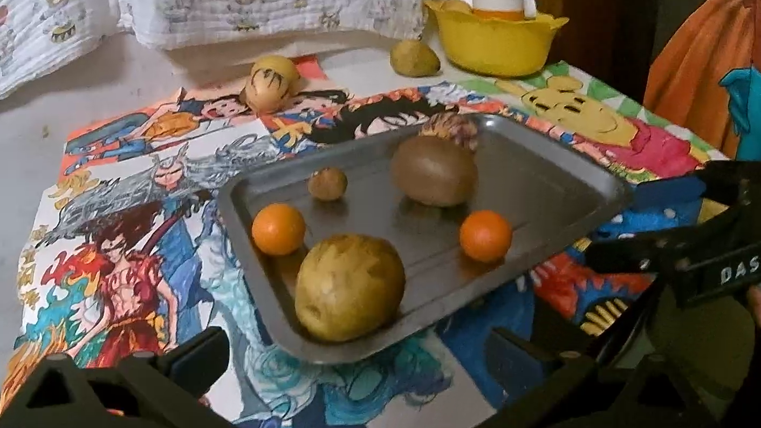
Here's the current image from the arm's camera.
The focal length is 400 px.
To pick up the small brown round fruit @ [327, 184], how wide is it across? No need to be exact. 1 inch
